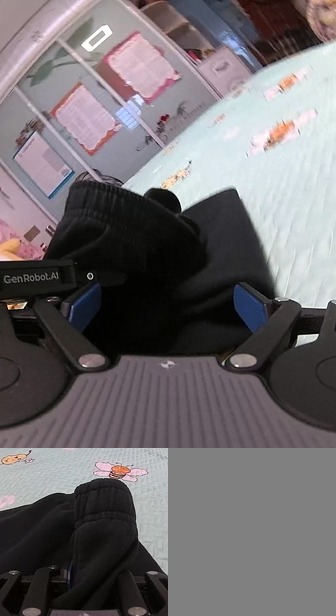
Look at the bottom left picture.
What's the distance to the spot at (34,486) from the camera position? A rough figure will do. 0.41 m
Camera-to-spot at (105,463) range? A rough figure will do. 0.49 m
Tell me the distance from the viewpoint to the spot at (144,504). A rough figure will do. 0.35 m
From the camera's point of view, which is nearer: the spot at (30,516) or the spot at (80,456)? the spot at (30,516)
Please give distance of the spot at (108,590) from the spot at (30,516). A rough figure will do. 0.13 m
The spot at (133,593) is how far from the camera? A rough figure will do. 0.08 m
